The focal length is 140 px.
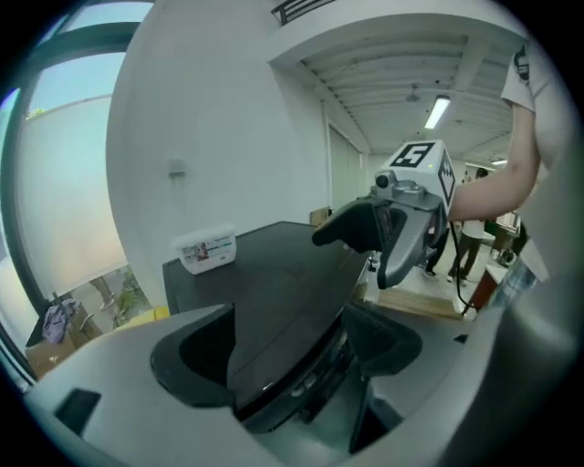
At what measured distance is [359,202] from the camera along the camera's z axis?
183 millimetres

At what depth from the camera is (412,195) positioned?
0.125 metres

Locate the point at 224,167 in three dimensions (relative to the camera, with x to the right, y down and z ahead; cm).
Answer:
(-42.9, -45.0, 78.2)

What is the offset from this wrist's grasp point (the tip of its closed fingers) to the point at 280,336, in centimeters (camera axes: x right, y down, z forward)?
(-2.1, 8.1, 5.2)

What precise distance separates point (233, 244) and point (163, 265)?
0.289 metres

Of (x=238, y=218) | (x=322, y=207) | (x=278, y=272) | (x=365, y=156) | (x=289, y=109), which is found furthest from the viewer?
(x=365, y=156)

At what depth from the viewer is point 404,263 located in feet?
0.293

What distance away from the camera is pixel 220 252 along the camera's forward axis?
329 mm

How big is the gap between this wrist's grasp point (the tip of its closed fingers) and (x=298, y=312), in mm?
110

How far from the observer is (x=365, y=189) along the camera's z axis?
169.44 inches

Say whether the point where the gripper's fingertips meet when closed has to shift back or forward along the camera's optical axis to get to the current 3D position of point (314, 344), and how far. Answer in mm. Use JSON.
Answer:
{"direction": "forward", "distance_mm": 37}

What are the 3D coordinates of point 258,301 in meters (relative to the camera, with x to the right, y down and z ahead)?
(-0.056, 0.115, 0.228)

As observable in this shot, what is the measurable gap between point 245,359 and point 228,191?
916 millimetres

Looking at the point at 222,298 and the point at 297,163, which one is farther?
the point at 297,163

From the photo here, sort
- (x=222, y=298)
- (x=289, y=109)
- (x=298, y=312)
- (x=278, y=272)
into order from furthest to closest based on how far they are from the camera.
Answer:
(x=289, y=109), (x=278, y=272), (x=222, y=298), (x=298, y=312)

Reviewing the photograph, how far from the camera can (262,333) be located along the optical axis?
167mm

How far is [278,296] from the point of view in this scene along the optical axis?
0.772 feet

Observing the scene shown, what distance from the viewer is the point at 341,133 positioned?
2.337 meters

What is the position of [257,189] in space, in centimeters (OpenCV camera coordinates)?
(-25.5, -37.1, 102.4)

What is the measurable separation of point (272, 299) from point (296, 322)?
0.064 m

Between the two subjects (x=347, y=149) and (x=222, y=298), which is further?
(x=347, y=149)

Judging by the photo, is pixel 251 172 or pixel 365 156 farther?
pixel 365 156

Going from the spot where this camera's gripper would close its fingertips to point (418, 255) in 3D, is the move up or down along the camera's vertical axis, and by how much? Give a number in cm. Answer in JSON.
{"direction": "up", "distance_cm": 3.7}

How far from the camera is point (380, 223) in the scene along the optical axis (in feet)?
0.549

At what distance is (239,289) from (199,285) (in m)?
0.109

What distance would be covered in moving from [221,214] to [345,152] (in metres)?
3.044

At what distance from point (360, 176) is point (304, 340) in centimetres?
514.2
